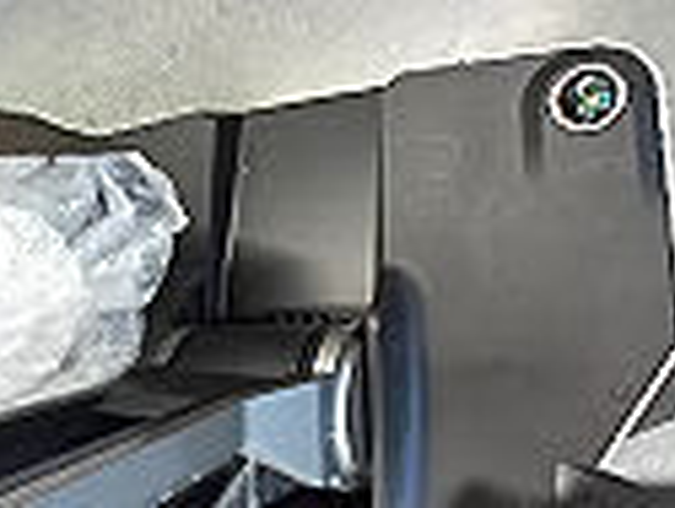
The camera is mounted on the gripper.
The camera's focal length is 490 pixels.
Let me know the depth of the point at <332, 62>. Roughly is fine. 0.76 m
Let me know the depth of the point at <575, 83>. Roughly is fine. 0.38 m
Let me know the depth of the point at <596, 148>. Roughly is fine. 0.38 m
